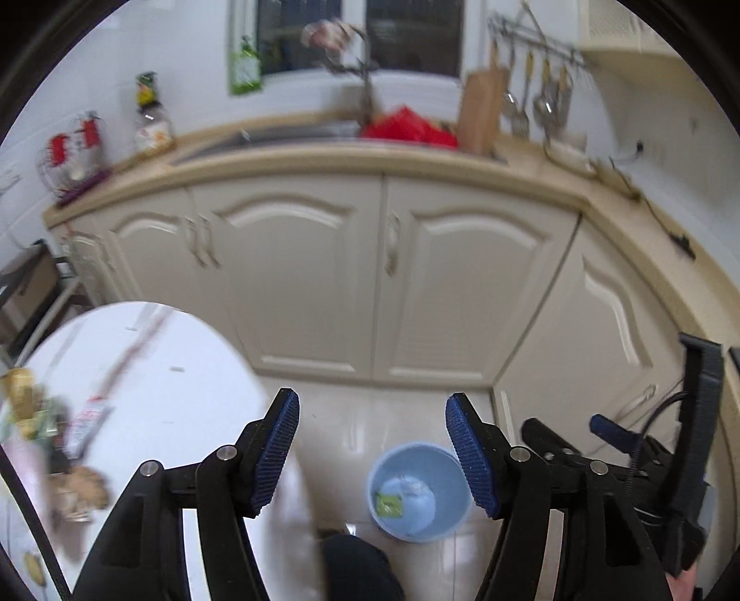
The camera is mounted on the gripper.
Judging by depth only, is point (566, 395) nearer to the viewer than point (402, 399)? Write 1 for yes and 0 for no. 1
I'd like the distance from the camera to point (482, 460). 3.1 inches
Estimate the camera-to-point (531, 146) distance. 30.2 inches
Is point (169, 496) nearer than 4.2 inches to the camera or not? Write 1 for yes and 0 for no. 1
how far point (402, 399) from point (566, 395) 20.1 inches
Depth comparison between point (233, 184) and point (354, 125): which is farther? point (354, 125)
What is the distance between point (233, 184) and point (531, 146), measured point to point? 36.1 inches
